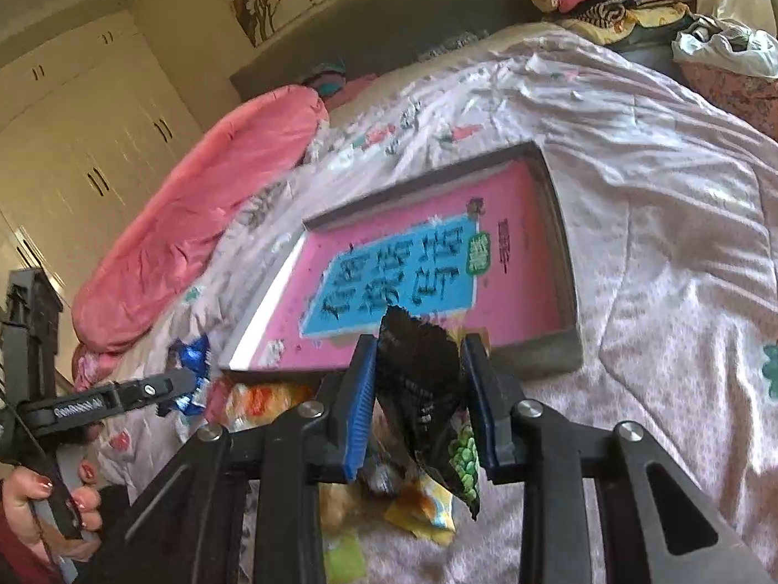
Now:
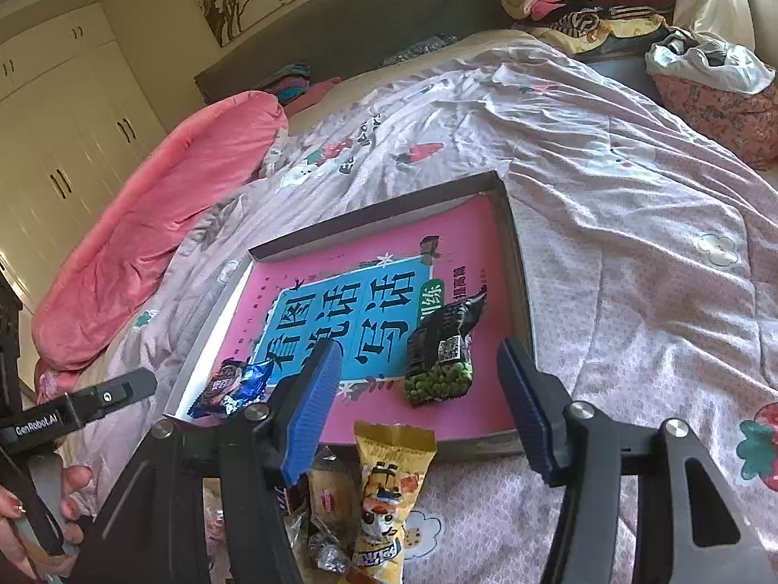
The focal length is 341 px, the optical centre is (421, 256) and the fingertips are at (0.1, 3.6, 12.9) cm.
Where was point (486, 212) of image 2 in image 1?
[525, 175]
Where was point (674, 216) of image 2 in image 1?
[691, 171]
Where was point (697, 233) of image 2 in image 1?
[713, 185]
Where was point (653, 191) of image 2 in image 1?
[673, 153]
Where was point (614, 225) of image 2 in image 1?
[639, 181]
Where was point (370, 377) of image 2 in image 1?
[424, 313]
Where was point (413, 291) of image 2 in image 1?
[462, 243]
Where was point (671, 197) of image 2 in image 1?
[689, 157]
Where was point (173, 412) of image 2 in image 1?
[227, 365]
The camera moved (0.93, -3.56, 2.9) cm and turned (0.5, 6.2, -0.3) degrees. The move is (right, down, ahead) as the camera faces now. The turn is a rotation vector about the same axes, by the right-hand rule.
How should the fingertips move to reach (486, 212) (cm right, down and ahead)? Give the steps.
In image 1: (525, 175)
Lens distortion: too large to triangulate
Depth: about 28.6 cm
Right of the camera = (x - centre x) * depth / focal length = (486 - 421) * 28.6 / 341 = 5.5 cm
Down from the camera = (y - centre y) * depth / focal length = (212 - 256) * 28.6 / 341 = -3.7 cm
Offset = (right, down, depth) - fingertips = (5.5, -3.7, 28.6) - (0.1, 3.6, 12.9) = (5.4, -7.3, 15.7) cm
Would closing now pinch that exact spot? no
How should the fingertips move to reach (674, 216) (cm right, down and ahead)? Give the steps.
In image 1: (691, 171)
Lens distortion: too large to triangulate
Depth: about 19.8 cm
Right of the camera: about 18.4 cm
Down from the camera: about -2.9 cm
Offset = (right, down, depth) - fingertips = (18.4, -2.9, 19.8) - (0.1, 3.6, 12.9) = (18.3, -6.5, 6.9) cm
Would closing now pinch that exact spot? no
